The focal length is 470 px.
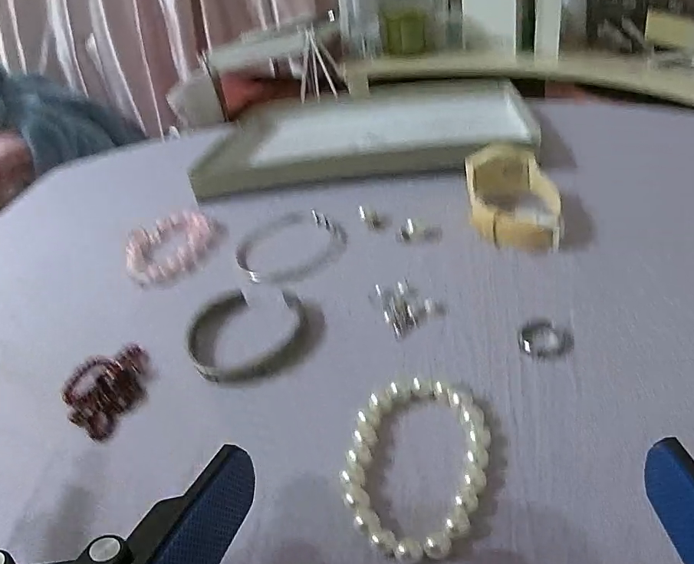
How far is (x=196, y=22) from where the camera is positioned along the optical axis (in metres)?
1.073

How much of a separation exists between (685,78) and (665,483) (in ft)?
2.842

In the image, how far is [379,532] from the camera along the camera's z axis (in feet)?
0.465

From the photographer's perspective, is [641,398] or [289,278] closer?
[641,398]

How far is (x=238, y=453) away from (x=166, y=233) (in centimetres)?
29.6

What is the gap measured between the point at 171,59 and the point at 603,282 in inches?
50.25

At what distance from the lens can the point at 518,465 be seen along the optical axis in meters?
0.154

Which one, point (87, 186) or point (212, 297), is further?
point (87, 186)

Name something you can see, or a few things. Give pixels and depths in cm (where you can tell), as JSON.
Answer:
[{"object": "flat grey tray", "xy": [368, 135], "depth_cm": 45.3}, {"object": "white pearl bracelet", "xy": [422, 473]}]

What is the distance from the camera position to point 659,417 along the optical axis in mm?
152

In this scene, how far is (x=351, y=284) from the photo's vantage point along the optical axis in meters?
0.262

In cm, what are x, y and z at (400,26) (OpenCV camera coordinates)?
(7.6, -46.9, 77.7)

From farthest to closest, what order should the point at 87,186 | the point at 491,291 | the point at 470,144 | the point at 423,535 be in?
the point at 87,186 → the point at 470,144 → the point at 491,291 → the point at 423,535

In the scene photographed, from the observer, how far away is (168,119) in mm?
1241

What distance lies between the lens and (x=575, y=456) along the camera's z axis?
5.94 inches

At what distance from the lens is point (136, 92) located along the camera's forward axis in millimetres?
1206

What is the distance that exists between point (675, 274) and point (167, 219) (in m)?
0.369

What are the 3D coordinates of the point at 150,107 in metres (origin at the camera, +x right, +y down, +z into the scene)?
(-0.588, -0.499, 1.225)
